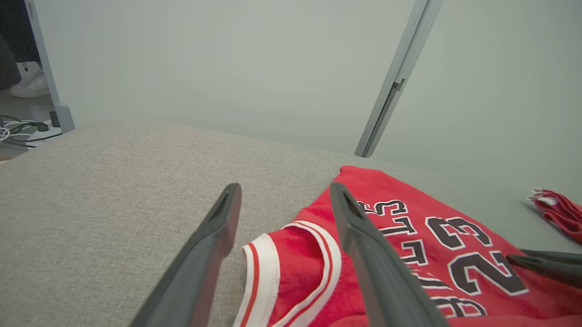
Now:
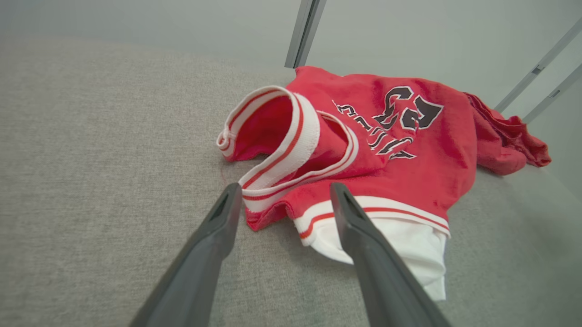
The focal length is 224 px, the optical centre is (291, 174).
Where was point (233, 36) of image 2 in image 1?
[316, 126]
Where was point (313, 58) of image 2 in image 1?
[384, 144]
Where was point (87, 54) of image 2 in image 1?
[229, 149]
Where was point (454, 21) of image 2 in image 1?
[528, 113]
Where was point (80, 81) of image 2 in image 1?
[231, 172]
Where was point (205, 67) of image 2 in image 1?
[307, 161]
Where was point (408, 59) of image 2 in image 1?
[481, 146]
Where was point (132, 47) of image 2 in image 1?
[255, 144]
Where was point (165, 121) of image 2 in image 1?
[289, 209]
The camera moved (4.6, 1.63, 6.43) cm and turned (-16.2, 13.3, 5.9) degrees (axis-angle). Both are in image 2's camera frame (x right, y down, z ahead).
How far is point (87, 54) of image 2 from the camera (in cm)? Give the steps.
In image 1: (229, 149)
Lens distortion: too large to triangulate
Estimated depth ≈ 24.3 cm
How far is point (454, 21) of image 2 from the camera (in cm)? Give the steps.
In image 1: (528, 113)
Lens distortion: too large to triangulate
Estimated depth ≈ 67.5 cm
